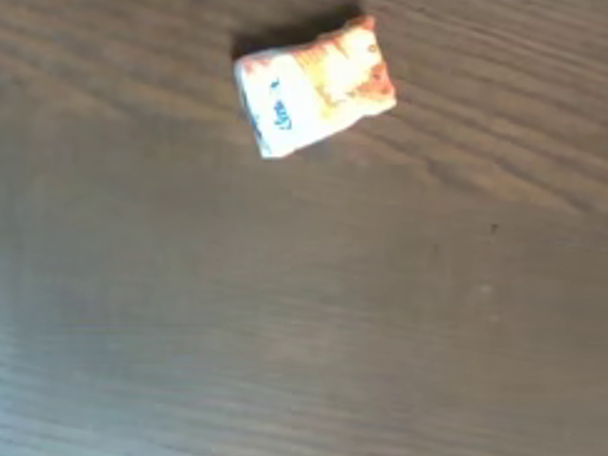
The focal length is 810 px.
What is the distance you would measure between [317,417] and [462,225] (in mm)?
134

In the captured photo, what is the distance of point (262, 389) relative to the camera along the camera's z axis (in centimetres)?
43.5

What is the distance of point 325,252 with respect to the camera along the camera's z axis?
1.454ft

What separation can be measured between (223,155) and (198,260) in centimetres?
5.6

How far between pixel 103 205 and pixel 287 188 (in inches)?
3.87

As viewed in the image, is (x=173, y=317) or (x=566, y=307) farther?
(x=566, y=307)

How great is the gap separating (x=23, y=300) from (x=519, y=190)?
0.924ft

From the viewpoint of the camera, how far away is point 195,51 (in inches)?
16.39

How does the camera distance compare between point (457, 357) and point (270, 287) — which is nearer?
point (270, 287)

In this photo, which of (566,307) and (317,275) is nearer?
(317,275)

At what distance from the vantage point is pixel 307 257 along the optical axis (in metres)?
0.44

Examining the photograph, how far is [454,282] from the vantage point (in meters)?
0.47

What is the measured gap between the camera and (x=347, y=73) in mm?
403

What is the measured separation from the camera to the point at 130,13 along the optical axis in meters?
0.41

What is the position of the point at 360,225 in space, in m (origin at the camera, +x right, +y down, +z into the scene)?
(0.029, -0.001, 0.449)

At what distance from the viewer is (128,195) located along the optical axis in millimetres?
408

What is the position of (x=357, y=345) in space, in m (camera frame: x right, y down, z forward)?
(0.028, 0.064, 0.451)

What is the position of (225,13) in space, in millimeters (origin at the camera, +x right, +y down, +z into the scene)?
(-42, -112, 420)

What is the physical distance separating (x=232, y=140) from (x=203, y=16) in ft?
0.22

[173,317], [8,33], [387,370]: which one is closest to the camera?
[8,33]

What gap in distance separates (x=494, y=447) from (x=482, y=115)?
19.0 cm

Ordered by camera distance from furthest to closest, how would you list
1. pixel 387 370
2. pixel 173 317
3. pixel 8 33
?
pixel 387 370 > pixel 173 317 > pixel 8 33

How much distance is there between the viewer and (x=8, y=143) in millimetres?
388
